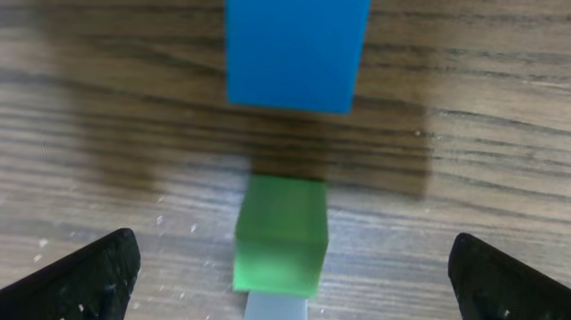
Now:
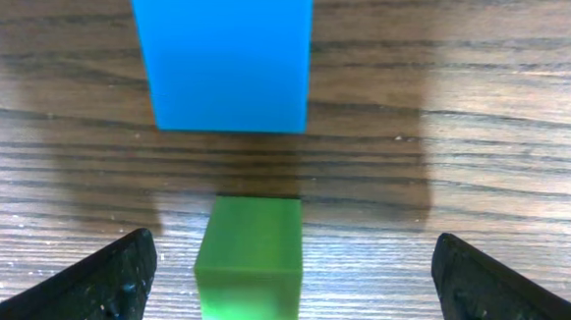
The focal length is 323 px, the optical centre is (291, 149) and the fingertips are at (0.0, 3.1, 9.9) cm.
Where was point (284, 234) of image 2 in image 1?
[312, 210]
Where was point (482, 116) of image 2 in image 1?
[493, 118]
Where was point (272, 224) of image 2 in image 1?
[302, 201]
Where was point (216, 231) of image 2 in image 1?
[252, 203]
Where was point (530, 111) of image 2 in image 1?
[536, 117]
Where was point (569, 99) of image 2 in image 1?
out of view
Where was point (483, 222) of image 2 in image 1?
[486, 216]
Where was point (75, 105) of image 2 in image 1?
[140, 83]
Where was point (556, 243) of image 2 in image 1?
[552, 243]
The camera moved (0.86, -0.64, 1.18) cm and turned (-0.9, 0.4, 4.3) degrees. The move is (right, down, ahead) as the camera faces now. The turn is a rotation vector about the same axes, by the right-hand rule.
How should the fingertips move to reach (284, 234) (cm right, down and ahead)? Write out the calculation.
Same point in image 1: (312, 210)
Lens distortion: small
Corrected for the turn = (312, 210) rotated by (0.9, -0.4, -4.3) degrees = (314, 203)
Parallax in y = 203 − 234 = -31 px
Pixels from centre = 203 − 149 = 54 px
Depth = (focal length × move down − pixels from centre × move ahead) ÷ parallax = (323 × (-0.64) − 54 × 1.18) ÷ (-31) = (-206.72 − 63.72) ÷ (-31) = -270.44 ÷ (-31) = 8.7 cm
Right of the camera = (x − centre x) × depth ÷ focal length = (284 − 291) × 8.7 ÷ 323 = -0.2 cm
Down from the camera = (y − centre y) × depth ÷ focal length = (234 − 149) × 8.7 ÷ 323 = 2.3 cm
From the fingertips = (right, down, depth) − fingertips = (-0.2, 2.3, 8.7) − (0.0, 3.1, 9.9) = (-0.2, -0.8, -1.2) cm
Between the fingers? maybe
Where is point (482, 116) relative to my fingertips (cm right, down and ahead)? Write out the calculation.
Same point in image 1: (493, 118)
Lens distortion: small
Corrected for the turn = (493, 118) rotated by (0.9, -0.4, -4.3) degrees = (487, 98)
Parallax in y = 98 − 116 = -18 px
Pixels from centre = 98 − 149 = -51 px
Depth = (focal length × move down − pixels from centre × move ahead) ÷ parallax = (323 × (-0.64) − (-51) × 1.18) ÷ (-18) = (-206.72 − (-60.18)) ÷ (-18) = -146.54 ÷ (-18) = 8.1 cm
Right of the camera = (x − centre x) × depth ÷ focal length = (482 − 291) × 8.1 ÷ 323 = 4.8 cm
Down from the camera = (y − centre y) × depth ÷ focal length = (116 − 149) × 8.1 ÷ 323 = -0.8 cm
From the fingertips = (right, down, depth) − fingertips = (4.8, -0.8, 8.1) − (0.0, 3.1, 9.9) = (4.8, -3.9, -1.8) cm
Between the fingers? no
